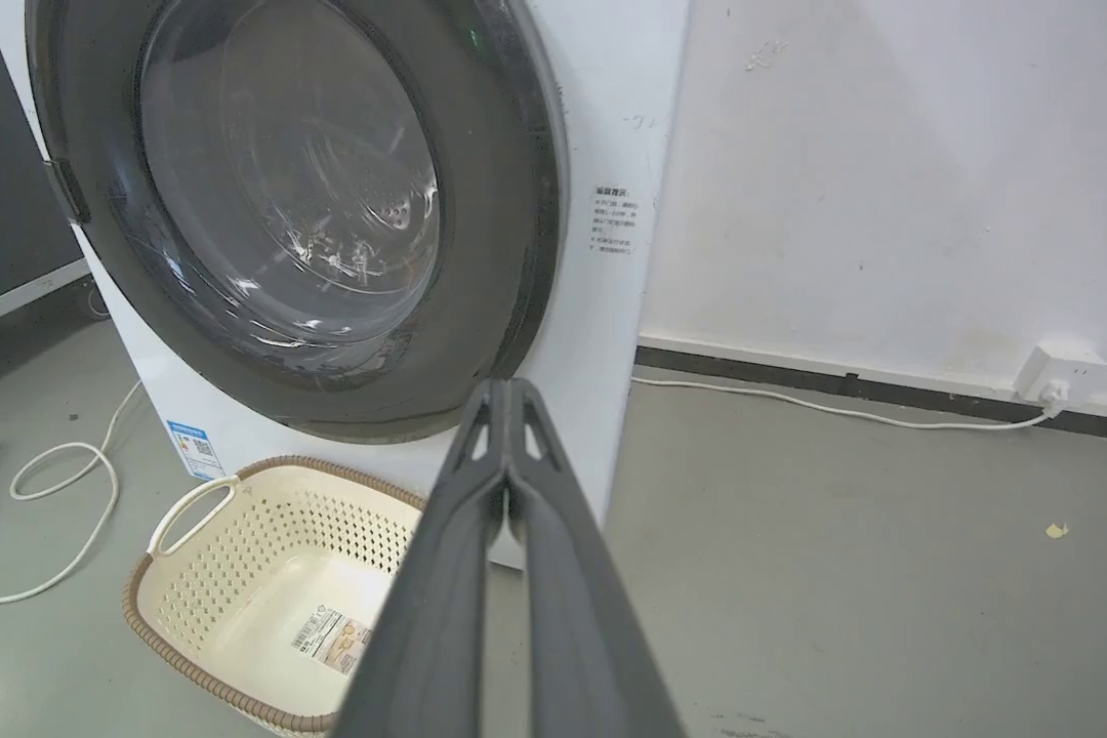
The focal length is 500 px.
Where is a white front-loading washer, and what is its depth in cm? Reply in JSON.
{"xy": [358, 170], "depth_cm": 43.5}
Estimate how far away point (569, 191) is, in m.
0.348
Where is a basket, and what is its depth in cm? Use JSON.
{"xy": [253, 598], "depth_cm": 62.0}
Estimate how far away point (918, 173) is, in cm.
70.8
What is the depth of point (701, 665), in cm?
55.2
